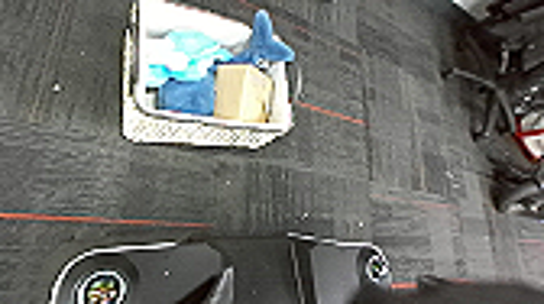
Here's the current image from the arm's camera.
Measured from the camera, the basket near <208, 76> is 0.70 metres away.
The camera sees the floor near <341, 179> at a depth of 1.07 metres.
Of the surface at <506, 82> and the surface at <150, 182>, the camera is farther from the surface at <506, 82>.
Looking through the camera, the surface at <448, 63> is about 1.77 metres away.
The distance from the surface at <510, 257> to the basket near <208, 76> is 1.91 metres.
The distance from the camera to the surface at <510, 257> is 1.61 metres.
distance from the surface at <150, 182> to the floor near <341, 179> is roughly 0.67 metres
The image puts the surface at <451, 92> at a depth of 1.70 metres.
